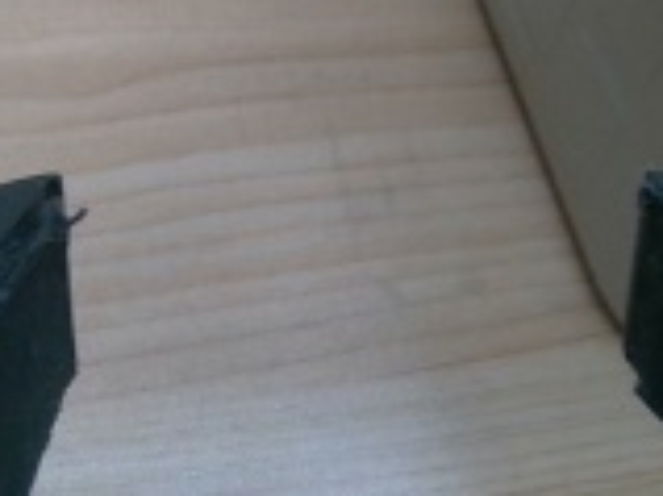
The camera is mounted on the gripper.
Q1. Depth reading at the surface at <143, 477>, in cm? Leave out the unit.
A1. 14.8

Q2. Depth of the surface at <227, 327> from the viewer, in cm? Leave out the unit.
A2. 16.5

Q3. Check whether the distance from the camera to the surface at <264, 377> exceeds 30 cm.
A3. nope

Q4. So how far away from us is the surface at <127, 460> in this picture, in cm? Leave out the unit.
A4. 14.9

